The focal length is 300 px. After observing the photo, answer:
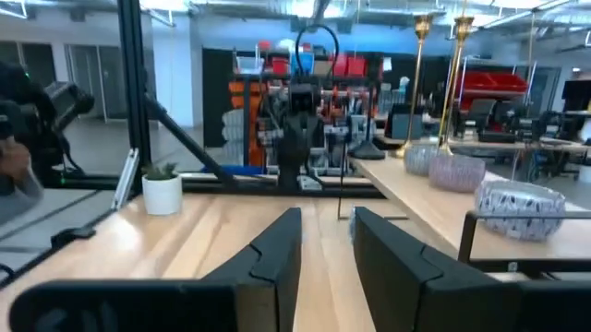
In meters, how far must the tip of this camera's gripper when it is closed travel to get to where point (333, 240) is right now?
0.45

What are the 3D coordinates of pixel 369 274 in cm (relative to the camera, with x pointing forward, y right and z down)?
(8.6, 2.1, 3.1)

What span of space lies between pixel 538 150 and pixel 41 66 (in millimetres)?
6184

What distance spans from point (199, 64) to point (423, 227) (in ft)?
17.13

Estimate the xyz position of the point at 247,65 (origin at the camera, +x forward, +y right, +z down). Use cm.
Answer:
(287.0, -46.8, -98.3)

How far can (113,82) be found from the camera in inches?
178.92

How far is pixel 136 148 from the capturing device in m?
0.71

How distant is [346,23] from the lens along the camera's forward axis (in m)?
4.50

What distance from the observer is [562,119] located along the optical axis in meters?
2.69

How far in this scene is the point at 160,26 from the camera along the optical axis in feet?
15.78

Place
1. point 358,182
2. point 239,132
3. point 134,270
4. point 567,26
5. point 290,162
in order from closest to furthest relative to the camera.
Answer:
point 134,270
point 290,162
point 358,182
point 239,132
point 567,26

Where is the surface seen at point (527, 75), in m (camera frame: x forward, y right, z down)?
(4.529, 3.523, -1.426)

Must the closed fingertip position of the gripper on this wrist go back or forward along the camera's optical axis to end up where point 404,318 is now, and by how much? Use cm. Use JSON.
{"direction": "back", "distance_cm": 4.3}

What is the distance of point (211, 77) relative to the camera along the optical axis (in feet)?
15.53

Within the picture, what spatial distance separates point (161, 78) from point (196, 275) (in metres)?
5.25

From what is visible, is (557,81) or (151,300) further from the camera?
(557,81)

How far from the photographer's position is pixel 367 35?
4.53 meters

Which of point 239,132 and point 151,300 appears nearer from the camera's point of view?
point 151,300

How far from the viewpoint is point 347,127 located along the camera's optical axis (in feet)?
1.88

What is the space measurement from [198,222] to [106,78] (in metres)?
4.99

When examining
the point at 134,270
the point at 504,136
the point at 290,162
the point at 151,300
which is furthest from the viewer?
the point at 504,136

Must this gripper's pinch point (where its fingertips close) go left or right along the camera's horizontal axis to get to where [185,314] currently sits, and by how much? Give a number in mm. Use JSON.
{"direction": "left", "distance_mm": 24}

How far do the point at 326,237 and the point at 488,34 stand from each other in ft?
17.55

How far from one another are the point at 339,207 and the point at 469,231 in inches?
18.62

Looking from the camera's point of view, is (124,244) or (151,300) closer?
(151,300)

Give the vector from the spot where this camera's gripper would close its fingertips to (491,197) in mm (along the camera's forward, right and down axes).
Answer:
(132, 148, 5)

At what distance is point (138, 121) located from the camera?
2.290ft
